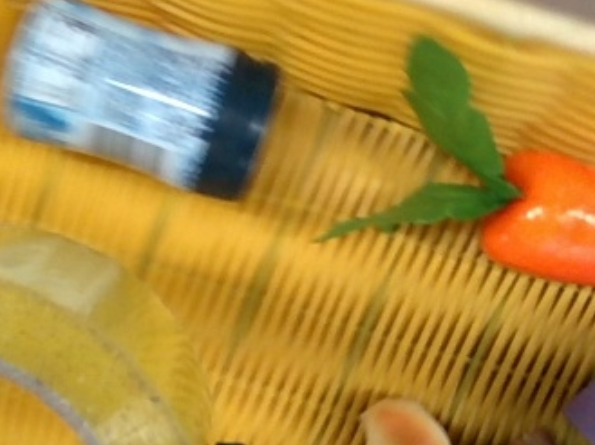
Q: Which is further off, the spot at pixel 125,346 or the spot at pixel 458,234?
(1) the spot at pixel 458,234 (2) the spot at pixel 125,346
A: (1)
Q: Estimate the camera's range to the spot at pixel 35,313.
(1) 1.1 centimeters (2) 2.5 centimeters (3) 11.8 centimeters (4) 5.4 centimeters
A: (3)
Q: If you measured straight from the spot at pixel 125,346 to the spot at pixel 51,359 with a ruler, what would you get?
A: 1.4 centimeters
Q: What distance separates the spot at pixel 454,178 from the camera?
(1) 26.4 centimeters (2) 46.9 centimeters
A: (1)
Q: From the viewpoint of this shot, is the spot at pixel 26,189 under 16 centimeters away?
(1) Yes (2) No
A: (2)
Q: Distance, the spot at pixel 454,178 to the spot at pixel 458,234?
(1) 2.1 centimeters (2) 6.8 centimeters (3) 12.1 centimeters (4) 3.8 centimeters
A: (1)
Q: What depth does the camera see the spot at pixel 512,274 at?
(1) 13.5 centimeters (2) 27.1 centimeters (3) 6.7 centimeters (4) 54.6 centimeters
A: (2)
